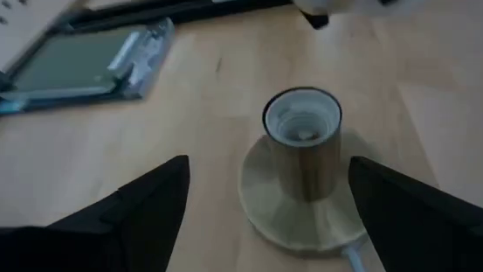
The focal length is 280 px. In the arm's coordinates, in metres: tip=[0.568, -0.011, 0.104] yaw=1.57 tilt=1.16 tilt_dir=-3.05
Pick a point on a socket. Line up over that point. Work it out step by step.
Socket: pixel (303, 138)
Spot straight below the gripper: (294, 259)
Offset right in the image ≈ 0.017 m
Offset up in the image ≈ 0.037 m
Image right, in the arm's axes = (cos(yaw), sin(yaw)) = (cos(1.57), sin(1.57)) = (0.001, 1.000)
Image up, in the arm's axes = (-sin(yaw), cos(yaw)) = (-1.000, 0.001)
Move = offset right × image right + offset up × image up = 0.017 × (0.001, 1.000) + 0.037 × (-1.000, 0.001) = (-0.037, 0.017) m
Goal = tip + move = (0.568, -0.011) + (-0.037, 0.017) = (0.531, 0.006) m
Distance to move = √((-0.037)² + 0.017²) = 0.041 m
Already lined up (within 0.02 m)? 0.041 ≥ 0.02, so no
